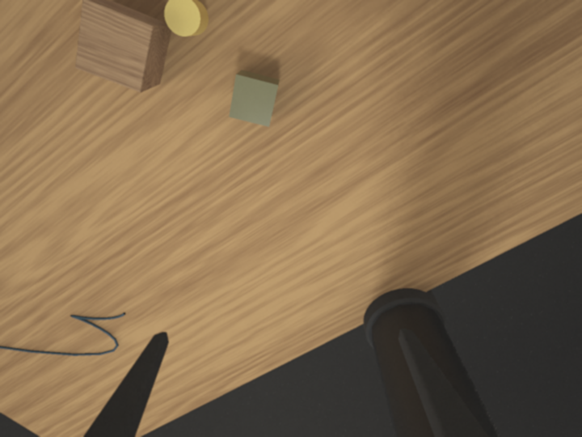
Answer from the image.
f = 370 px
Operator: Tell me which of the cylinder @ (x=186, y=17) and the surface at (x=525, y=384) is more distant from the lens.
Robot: the surface at (x=525, y=384)
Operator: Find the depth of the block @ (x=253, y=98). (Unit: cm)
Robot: around 29.1 cm
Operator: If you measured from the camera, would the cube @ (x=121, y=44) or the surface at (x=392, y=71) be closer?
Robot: the cube @ (x=121, y=44)
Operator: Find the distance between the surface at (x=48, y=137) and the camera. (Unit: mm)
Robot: around 339 mm
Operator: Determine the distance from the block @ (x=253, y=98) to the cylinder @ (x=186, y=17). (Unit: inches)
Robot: around 2.8 in
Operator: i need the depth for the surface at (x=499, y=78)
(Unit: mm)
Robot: around 314 mm
